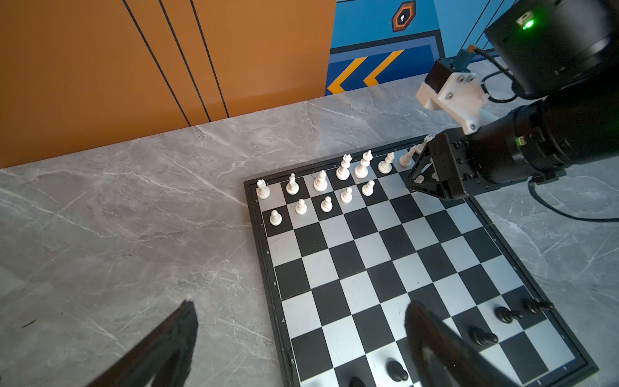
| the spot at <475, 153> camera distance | 0.21 meters. |
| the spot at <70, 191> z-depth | 0.33 meters. |
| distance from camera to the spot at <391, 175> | 0.33 meters. |
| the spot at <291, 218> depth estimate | 0.29 meters. |
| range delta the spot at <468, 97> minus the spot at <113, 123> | -0.13 meters. |
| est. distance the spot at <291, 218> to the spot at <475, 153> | 0.21 meters. |
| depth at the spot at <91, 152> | 0.36 meters. |
